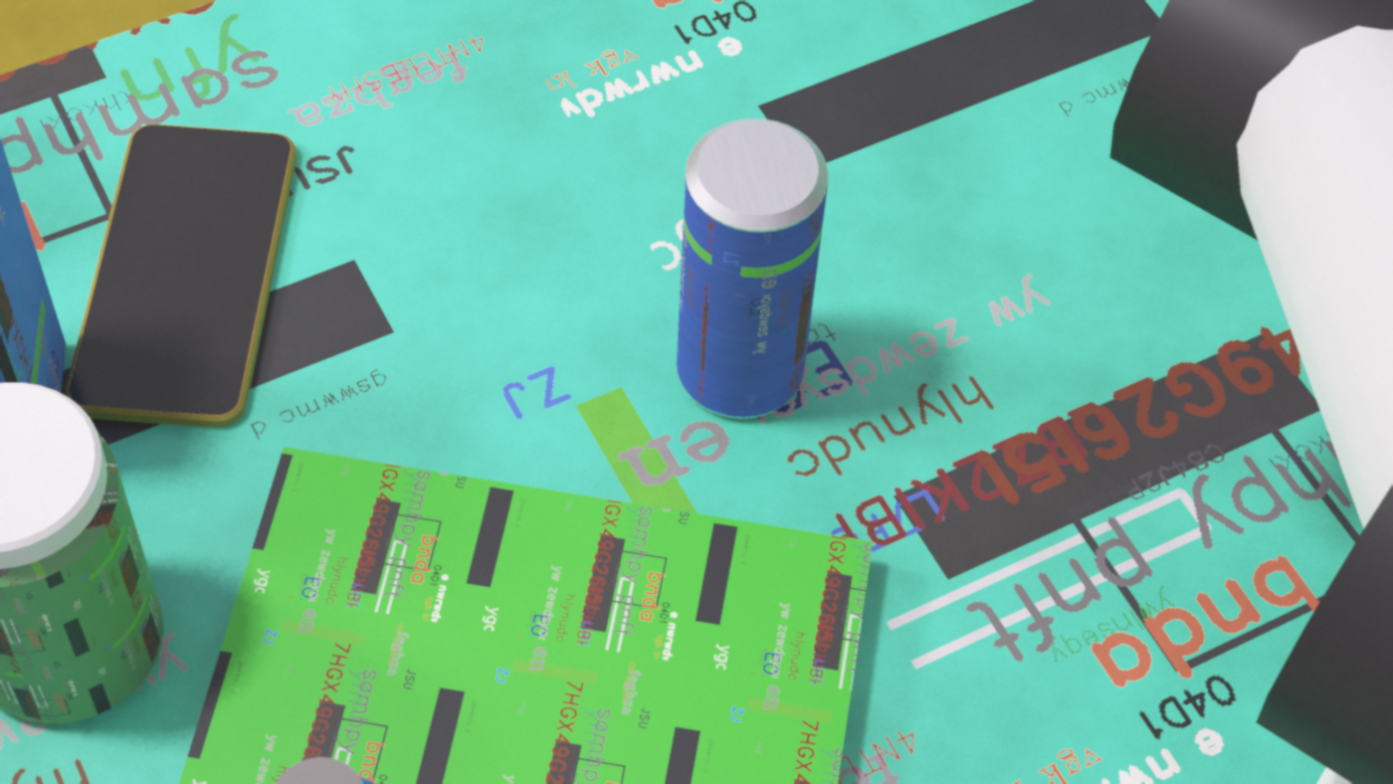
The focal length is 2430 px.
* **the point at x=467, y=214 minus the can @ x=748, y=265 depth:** 6 inches.
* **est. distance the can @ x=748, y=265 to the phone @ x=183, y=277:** 10 inches.
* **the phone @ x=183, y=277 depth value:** 40 inches.
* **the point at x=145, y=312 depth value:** 40 inches.
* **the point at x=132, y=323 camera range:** 39 inches.
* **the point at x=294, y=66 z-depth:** 43 inches.
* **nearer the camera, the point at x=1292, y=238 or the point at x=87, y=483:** The point at x=1292, y=238.
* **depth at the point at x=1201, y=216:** 42 inches.
